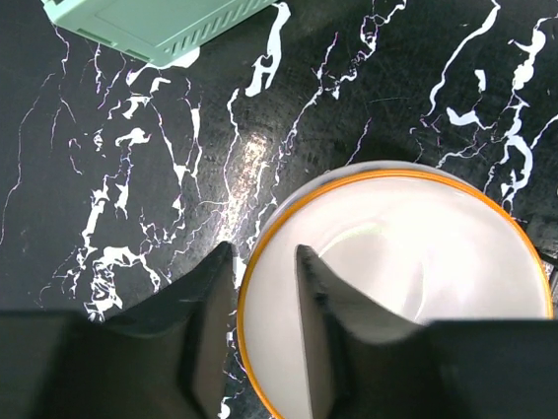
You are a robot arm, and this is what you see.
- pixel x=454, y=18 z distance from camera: 193 mm
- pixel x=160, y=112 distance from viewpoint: 225 mm
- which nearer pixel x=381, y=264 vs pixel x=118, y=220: pixel x=381, y=264
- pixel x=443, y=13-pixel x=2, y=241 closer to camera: pixel x=443, y=13
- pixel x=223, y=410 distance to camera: 253 mm
